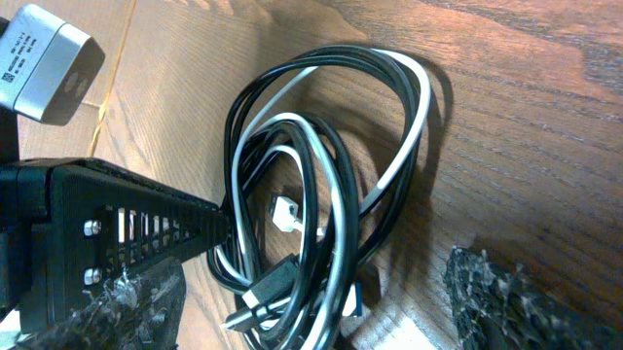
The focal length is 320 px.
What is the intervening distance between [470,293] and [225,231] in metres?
0.128

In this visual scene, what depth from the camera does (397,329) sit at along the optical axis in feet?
0.351

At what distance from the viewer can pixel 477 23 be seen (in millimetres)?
104

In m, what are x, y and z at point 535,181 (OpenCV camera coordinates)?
(0.062, 0.002, 0.085)

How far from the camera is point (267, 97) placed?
7.62 inches

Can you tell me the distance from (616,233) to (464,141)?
0.043 metres

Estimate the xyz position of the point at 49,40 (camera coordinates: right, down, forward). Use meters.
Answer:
(-0.103, -0.053, 0.124)

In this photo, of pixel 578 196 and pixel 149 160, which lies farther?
pixel 149 160

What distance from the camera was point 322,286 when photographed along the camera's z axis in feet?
0.363

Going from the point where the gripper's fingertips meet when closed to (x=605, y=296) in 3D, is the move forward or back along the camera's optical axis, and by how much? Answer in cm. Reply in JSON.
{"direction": "back", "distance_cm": 2.3}

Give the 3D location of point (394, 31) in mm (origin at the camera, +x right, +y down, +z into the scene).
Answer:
(35, -58, 129)

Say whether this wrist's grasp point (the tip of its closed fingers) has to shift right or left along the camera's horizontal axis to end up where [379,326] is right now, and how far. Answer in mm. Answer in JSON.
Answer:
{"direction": "right", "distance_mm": 25}

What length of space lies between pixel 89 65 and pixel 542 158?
0.176m

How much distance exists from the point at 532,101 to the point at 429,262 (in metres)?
0.057

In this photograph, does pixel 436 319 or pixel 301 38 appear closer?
pixel 436 319

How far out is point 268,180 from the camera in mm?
178

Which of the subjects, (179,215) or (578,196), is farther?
(179,215)

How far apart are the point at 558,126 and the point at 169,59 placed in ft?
1.251

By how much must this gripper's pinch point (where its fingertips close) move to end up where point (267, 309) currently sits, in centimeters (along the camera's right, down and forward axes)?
(-1.6, 1.7, 2.5)

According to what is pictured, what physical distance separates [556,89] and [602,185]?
0.028 metres

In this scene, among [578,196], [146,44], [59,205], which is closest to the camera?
[578,196]

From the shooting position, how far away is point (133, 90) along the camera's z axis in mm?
482

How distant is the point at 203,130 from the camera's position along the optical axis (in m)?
0.257

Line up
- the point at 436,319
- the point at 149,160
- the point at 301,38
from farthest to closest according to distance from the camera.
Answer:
the point at 149,160 → the point at 301,38 → the point at 436,319

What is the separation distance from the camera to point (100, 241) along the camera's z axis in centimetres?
13.1

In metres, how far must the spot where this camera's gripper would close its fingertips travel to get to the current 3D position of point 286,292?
0.027

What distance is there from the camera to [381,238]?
11.4cm
